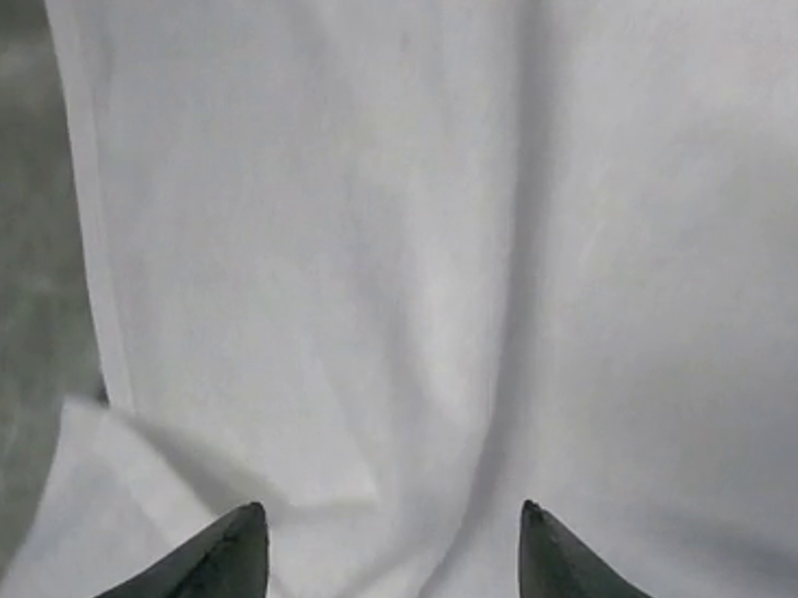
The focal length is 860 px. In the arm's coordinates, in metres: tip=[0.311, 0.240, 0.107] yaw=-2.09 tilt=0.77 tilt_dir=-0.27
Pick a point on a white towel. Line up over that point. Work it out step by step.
White towel: at (666, 220)
Going straight down, the gripper lands at: (482, 443)
Error right in the picture ≈ 0.048 m
Error up in the picture ≈ 0.060 m
Picture right, in the arm's axes = (cos(yaw), sin(yaw)) = (cos(-2.09), sin(-2.09)) = (-0.496, -0.868)
Picture up, in the arm's axes = (-sin(yaw), cos(yaw)) = (0.868, -0.496)
Move = error right * picture right + error up * picture up = 0.048 * (-0.496, -0.868) + 0.060 * (0.868, -0.496) = (0.028, -0.071) m
New position = tip + move = (0.311, 0.240) + (0.028, -0.071) = (0.339, 0.169) m
Length of the move = sqrt(0.028^2 + (-0.071)^2) = 0.076 m
Lined up already (within 0.02 m)? 0.076 >= 0.02, so no
